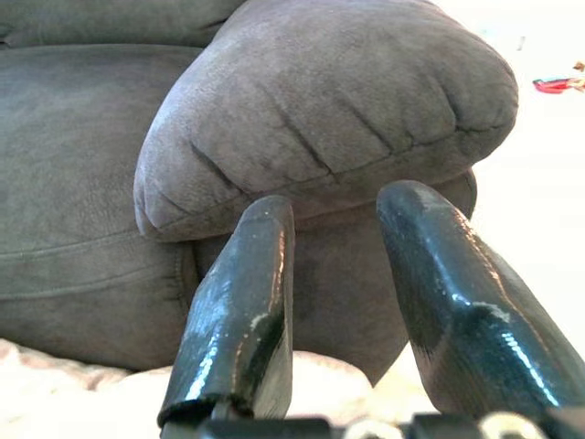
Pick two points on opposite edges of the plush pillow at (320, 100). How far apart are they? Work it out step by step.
Actual size: about 22.9 cm
Edges: (148, 134), (506, 65)
Size in pixels = sqrt((506 - 148)^2 + (134 - 65)^2) = 365 px
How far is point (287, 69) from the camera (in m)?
0.209
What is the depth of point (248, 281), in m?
0.061
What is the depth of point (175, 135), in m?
0.230
